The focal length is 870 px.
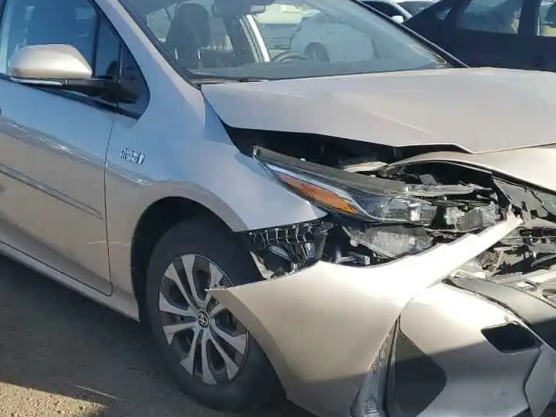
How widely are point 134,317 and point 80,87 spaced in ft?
3.30

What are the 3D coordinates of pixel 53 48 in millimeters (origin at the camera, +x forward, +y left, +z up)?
(3634, 925, 659)

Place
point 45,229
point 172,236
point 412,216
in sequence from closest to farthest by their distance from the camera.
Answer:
point 412,216
point 172,236
point 45,229

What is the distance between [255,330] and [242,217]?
0.38 metres

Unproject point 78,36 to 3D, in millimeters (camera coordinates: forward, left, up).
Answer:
(3943, 891, 769)

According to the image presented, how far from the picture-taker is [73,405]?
3.46 meters

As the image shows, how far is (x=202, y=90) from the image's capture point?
11.0 feet

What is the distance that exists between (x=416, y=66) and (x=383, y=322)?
6.02 feet

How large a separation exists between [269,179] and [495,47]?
606cm

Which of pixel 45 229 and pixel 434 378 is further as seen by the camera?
pixel 45 229

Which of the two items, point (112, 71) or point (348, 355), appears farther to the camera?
point (112, 71)

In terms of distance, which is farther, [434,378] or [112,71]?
[112,71]

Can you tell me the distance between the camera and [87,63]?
3.75 m

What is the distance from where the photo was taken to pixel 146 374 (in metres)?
3.72

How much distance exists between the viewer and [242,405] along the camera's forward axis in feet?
10.5

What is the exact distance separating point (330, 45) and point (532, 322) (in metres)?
1.89

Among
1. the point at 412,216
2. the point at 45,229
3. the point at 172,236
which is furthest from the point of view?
the point at 45,229

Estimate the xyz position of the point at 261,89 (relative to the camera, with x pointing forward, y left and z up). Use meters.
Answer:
(3.30, 0.06, 0.45)

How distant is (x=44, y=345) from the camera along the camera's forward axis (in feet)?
13.3

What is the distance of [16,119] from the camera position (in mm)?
4092

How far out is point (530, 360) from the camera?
2779mm

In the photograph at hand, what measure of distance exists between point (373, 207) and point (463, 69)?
1508 millimetres

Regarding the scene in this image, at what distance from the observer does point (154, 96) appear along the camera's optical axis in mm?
3425
